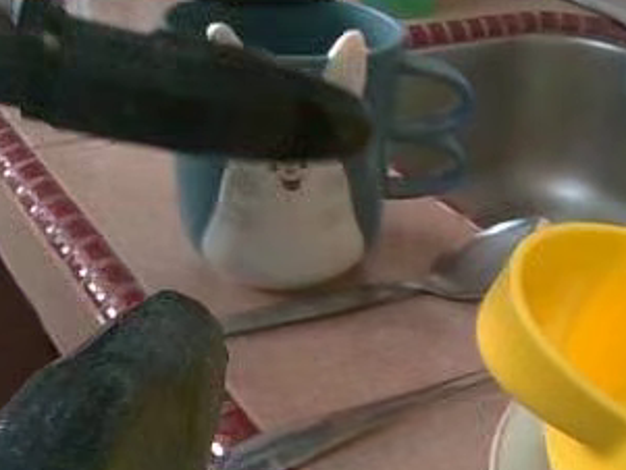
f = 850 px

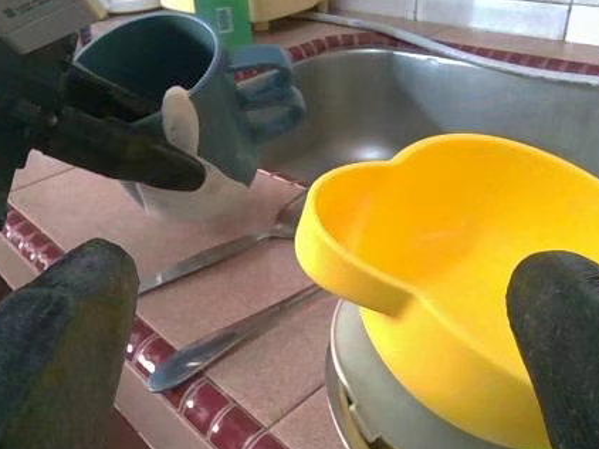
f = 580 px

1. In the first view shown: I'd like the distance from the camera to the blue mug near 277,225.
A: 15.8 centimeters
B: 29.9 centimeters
B
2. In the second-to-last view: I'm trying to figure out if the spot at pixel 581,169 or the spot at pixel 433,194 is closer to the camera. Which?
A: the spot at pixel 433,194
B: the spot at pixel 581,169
A
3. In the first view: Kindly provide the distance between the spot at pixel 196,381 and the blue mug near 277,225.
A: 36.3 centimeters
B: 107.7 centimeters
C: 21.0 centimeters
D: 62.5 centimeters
C
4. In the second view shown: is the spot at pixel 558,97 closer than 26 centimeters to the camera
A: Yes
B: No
B
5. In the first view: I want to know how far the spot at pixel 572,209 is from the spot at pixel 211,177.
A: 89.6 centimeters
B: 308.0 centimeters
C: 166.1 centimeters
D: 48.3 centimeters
D
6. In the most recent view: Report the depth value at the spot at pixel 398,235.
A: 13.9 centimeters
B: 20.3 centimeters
B
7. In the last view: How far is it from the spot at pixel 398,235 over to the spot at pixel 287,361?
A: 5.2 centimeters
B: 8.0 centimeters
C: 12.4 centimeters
B
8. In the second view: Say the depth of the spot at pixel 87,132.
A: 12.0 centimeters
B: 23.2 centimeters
B
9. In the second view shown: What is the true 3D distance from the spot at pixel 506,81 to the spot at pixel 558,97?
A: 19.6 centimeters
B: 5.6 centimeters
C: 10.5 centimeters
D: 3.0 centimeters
B
